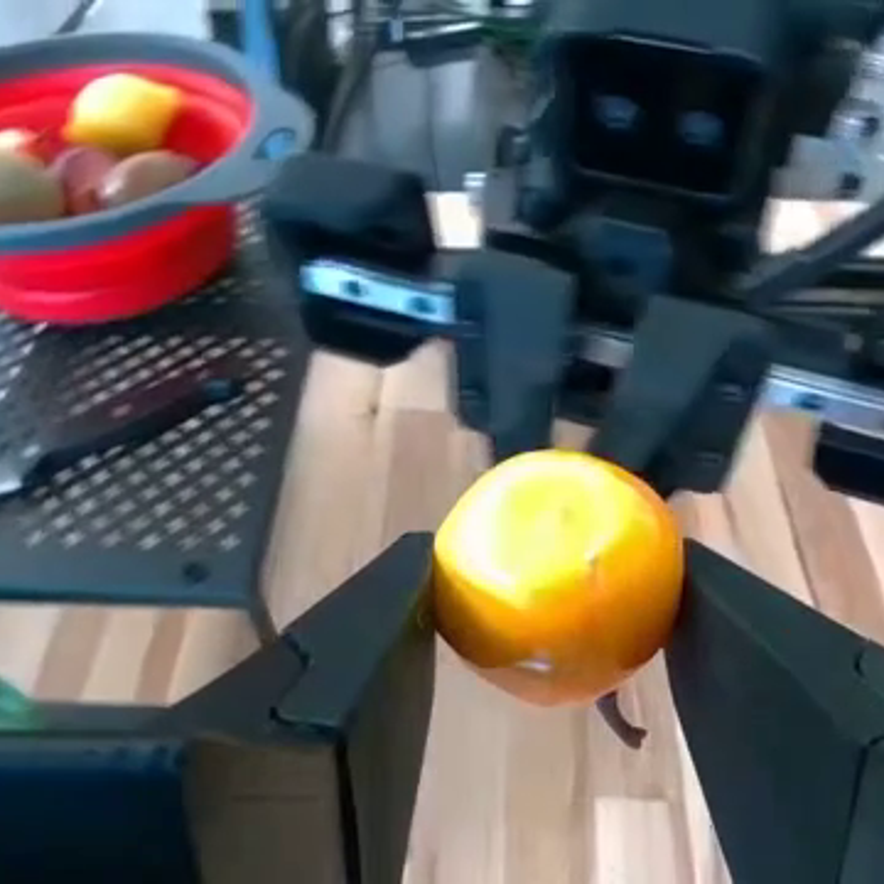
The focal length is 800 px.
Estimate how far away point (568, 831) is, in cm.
37.9
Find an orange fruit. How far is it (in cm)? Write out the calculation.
Position in the image: (556, 543)
Edge pixels: (470, 661), (647, 484)
Apparent size = √((647 - 470)² + (661 - 484)²) = 250 px
Physical size ≈ 3.0 cm
Depth = focal length × physical size / apparent size = 800 × 3.0 / 250 = 9.6 cm
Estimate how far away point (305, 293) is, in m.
0.223
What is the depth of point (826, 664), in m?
0.070
